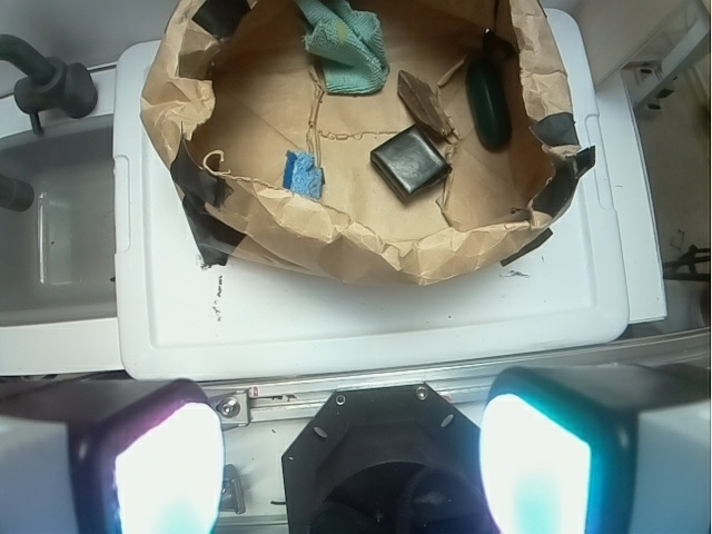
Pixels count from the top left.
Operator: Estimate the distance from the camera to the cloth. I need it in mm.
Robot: Depth: 291 millimetres.
